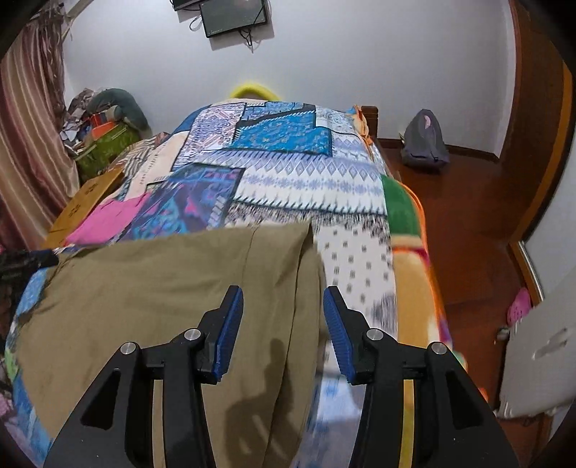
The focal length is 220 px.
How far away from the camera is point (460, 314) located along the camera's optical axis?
0.629 m

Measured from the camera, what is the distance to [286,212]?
314 mm

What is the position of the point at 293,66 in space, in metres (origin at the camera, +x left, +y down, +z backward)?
(-0.076, -1.092, -1.102)

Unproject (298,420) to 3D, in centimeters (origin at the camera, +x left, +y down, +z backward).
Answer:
(-1.3, 13.7, -12.6)

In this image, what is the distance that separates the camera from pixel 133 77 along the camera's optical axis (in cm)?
108.8

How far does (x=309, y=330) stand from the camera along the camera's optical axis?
0.573 feet

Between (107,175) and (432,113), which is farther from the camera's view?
(432,113)

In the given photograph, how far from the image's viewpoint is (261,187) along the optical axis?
338mm

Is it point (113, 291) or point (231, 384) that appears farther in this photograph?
point (113, 291)

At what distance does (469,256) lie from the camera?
2.530 feet

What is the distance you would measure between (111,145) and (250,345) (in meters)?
1.770

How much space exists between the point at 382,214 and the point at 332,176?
98 mm

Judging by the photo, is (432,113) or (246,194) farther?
(432,113)

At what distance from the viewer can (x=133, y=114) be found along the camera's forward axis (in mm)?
1239

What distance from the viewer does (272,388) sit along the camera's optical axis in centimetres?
14.1

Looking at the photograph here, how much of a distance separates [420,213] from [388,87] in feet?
4.374

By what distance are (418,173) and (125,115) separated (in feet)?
7.092

